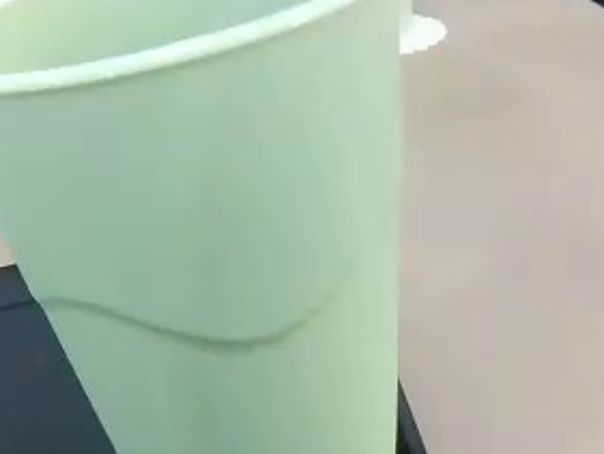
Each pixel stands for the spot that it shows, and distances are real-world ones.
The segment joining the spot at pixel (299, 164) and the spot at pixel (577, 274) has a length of 228 mm.
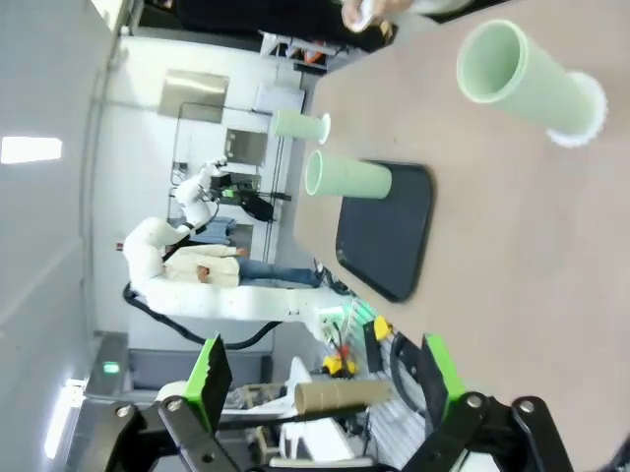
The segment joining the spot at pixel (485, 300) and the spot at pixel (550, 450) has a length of 427 mm.
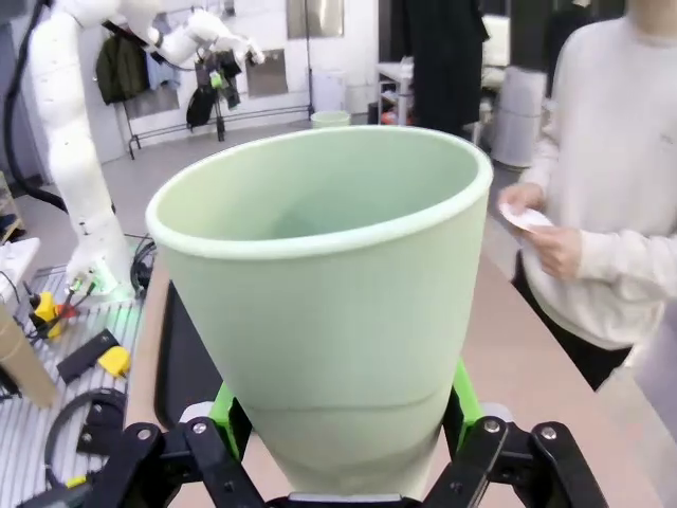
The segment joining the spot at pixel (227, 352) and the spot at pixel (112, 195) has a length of 3459 mm.
